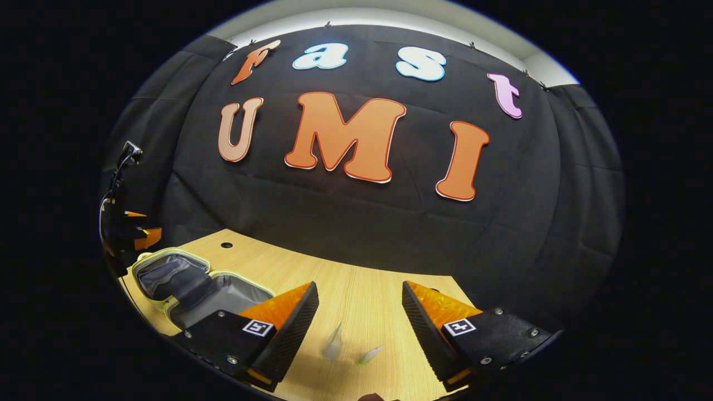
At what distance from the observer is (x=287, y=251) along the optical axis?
65.3cm

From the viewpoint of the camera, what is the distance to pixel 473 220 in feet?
1.759

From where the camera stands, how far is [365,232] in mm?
598

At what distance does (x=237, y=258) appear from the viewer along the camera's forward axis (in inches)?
19.82

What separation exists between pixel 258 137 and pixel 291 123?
5.74 inches

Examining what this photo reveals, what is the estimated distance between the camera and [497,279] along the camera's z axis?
1.919ft

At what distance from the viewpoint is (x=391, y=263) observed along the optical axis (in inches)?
24.67

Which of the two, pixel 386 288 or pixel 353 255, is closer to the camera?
pixel 386 288

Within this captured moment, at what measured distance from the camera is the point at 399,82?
452 mm

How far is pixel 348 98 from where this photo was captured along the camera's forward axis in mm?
477

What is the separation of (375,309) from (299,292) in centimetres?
41.3

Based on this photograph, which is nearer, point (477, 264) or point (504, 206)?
point (504, 206)

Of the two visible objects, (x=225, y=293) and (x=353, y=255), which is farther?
(x=353, y=255)

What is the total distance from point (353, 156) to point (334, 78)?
1.149 ft

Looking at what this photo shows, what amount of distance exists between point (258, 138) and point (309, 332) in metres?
0.708

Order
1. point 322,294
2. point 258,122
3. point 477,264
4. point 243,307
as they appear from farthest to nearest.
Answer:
point 477,264 > point 258,122 > point 322,294 > point 243,307

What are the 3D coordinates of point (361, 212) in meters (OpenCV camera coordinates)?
(0.008, 0.025, 0.577)

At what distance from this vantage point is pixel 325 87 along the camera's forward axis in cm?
48.0

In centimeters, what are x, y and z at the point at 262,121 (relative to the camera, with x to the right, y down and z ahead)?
(-36.1, -35.6, 52.3)

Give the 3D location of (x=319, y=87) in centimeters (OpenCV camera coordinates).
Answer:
(-13.9, -46.4, 48.2)

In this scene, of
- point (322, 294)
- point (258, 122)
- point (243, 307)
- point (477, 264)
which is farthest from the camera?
point (477, 264)

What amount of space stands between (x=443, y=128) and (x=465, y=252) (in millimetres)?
507

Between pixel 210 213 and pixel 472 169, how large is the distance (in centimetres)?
114.8
